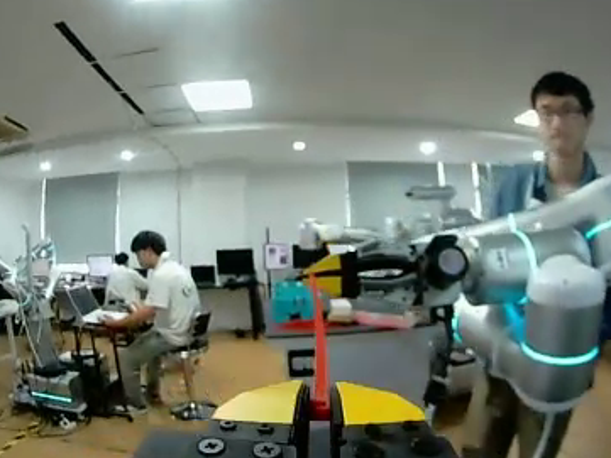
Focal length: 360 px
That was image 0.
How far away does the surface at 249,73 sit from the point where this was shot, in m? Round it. approximately 2.7m
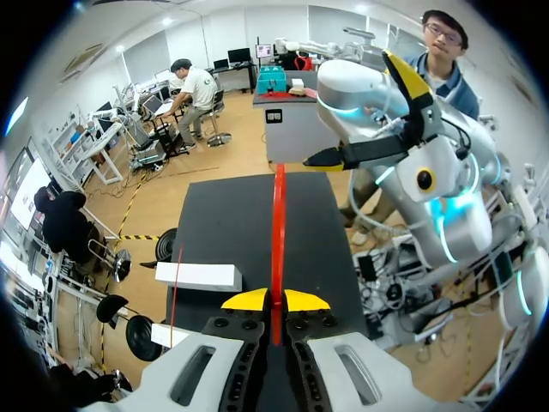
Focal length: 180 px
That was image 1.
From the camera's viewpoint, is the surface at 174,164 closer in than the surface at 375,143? no
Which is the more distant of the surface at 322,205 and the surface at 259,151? the surface at 259,151
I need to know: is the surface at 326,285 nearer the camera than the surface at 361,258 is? yes
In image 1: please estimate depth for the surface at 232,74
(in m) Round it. approximately 3.5m
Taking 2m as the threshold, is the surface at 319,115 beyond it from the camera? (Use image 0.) yes
